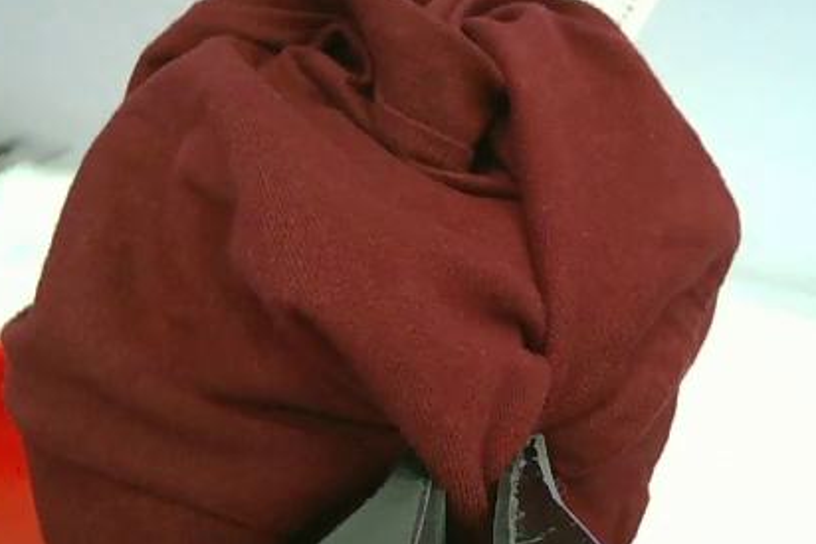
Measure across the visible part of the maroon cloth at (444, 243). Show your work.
True size ≈ 12.6 cm
Edges: (45, 276), (738, 220)
Size in pixels = √((738 - 45)² + (276 - 220)²) = 695 px
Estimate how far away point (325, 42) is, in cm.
13.9
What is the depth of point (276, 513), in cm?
12.5
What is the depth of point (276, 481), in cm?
12.5
